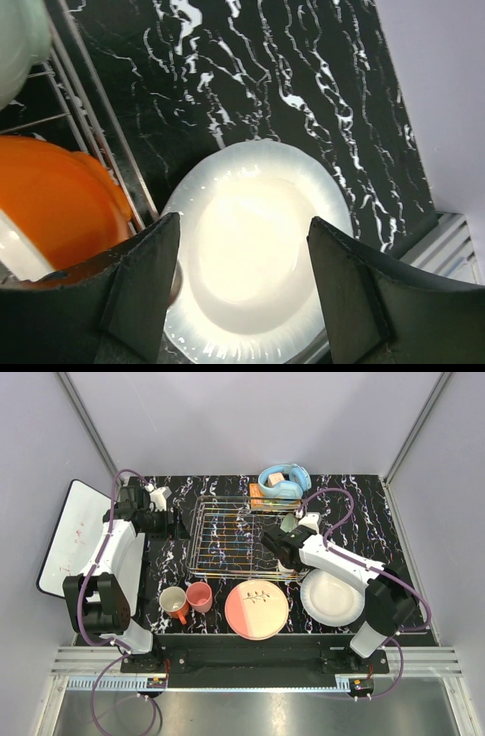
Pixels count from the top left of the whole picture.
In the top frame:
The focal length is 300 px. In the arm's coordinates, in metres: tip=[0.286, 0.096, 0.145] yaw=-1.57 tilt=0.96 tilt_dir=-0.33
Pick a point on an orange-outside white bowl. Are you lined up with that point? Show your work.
Orange-outside white bowl: pixel (53, 197)
Spot straight below the gripper: (192, 211)
Error right in the picture ≈ -0.083 m
Error up in the picture ≈ 0.014 m
Picture right, in the arm's axes = (cos(yaw), sin(yaw)) = (cos(-1.57), sin(-1.57)) = (0.001, -1.000)
Picture up, in the arm's axes = (-sin(yaw), cos(yaw)) = (1.000, 0.001)
Move = error right × picture right + error up × picture up = -0.083 × (0.001, -1.000) + 0.014 × (1.000, 0.001) = (0.014, 0.083) m
Goal = tip + move = (0.286, 0.096) + (0.014, 0.083) = (0.300, 0.179) m
Length of the move = √(0.014² + 0.083²) = 0.084 m
Lined up (within 0.02 m)? 0.084 ≥ 0.02, so no
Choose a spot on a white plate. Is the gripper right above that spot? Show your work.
White plate: pixel (258, 251)
Spot straight below the gripper: (192, 211)
Error right in the picture ≈ 0.075 m
Error up in the picture ≈ -0.045 m
Picture right, in the arm's axes = (cos(yaw), sin(yaw)) = (cos(-1.57), sin(-1.57)) = (0.001, -1.000)
Picture up, in the arm's axes = (-sin(yaw), cos(yaw)) = (1.000, 0.001)
Move = error right × picture right + error up × picture up = 0.075 × (0.001, -1.000) + (-0.045) × (1.000, 0.001) = (-0.045, -0.075) m
Goal = tip + move = (0.286, 0.096) + (-0.045, -0.075) = (0.241, 0.021) m
Length of the move = √((-0.045)² + (-0.075)²) = 0.087 m
Lined up (within 0.02 m)? 0.087 ≥ 0.02, so no
